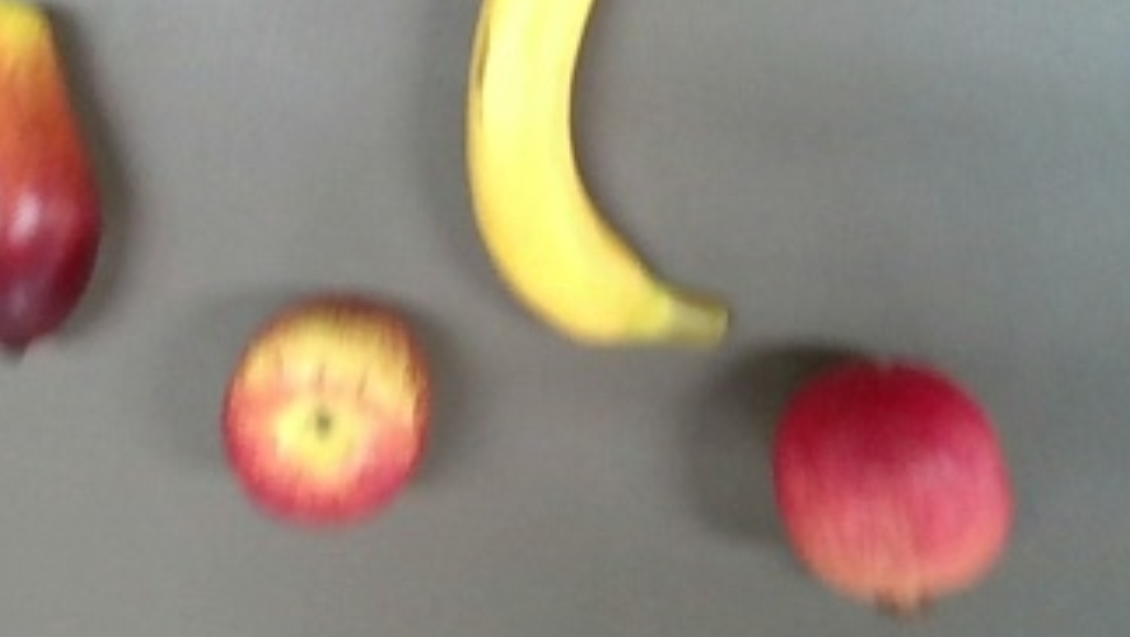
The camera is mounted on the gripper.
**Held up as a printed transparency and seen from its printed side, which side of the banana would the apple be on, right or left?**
Left

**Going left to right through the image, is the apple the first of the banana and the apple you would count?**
Yes

